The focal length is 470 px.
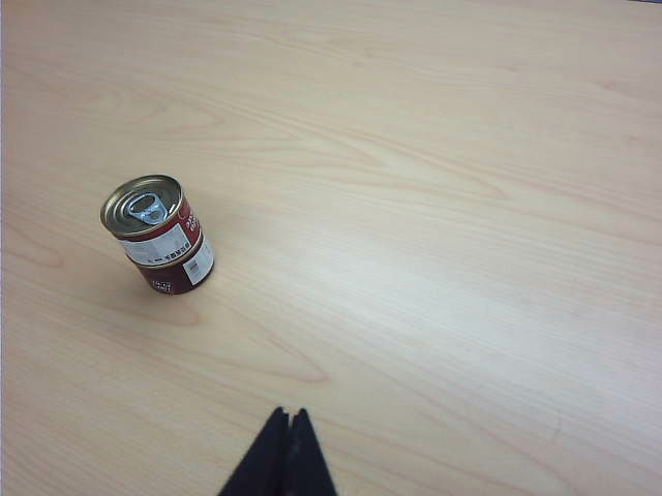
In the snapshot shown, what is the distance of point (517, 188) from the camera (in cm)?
40.0

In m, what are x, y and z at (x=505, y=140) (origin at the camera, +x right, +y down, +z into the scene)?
(0.157, -0.100, 0.441)

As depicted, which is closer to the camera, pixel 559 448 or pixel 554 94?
pixel 559 448

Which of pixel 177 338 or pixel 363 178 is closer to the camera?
pixel 177 338

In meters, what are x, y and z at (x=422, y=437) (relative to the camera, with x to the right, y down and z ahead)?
(0.050, 0.112, 0.277)

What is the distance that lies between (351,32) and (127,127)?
295 millimetres

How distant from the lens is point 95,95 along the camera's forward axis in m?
0.546

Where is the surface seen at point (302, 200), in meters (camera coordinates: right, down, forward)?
(-0.030, -0.040, 0.411)

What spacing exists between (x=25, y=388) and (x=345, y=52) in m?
0.466

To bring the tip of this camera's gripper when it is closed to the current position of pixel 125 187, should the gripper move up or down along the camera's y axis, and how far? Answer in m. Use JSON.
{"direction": "up", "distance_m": 0.078}

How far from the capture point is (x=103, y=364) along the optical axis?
1.062 feet

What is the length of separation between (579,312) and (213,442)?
0.253 meters

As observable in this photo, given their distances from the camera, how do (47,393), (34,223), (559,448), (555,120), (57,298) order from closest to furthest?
1. (559,448)
2. (47,393)
3. (57,298)
4. (34,223)
5. (555,120)

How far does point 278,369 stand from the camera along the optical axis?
0.311 m

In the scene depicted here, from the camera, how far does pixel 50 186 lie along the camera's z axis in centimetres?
44.7

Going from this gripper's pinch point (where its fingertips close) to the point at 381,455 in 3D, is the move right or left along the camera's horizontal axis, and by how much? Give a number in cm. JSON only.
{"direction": "right", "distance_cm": 3.4}

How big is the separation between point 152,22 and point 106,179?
32.8 cm

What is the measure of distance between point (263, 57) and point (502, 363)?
452 millimetres

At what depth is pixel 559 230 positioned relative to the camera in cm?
36.8

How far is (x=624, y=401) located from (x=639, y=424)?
0.014m

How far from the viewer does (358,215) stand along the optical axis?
1.296 ft

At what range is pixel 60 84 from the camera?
57.0 cm

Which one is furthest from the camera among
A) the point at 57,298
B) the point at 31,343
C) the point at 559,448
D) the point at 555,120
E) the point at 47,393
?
the point at 555,120

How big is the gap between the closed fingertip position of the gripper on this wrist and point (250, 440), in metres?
0.208

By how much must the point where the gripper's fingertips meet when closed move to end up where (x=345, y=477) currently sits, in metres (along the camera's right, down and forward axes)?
(0.014, 0.093, 0.171)

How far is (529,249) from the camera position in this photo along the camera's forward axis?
0.359 meters

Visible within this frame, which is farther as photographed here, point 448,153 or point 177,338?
point 448,153
